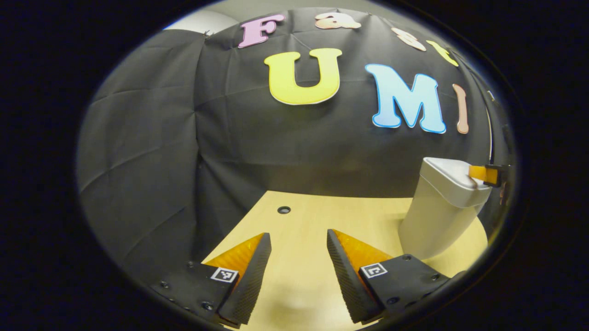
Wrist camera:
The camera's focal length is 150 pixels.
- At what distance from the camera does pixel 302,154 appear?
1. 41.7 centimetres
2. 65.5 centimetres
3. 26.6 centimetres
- 2.
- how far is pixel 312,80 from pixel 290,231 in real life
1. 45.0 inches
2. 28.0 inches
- 2.
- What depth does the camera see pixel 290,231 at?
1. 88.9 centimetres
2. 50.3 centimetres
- 2.
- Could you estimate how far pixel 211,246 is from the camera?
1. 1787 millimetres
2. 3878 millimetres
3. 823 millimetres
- 3.
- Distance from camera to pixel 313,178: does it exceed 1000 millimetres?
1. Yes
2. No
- 2.
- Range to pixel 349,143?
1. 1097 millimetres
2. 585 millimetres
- 2.
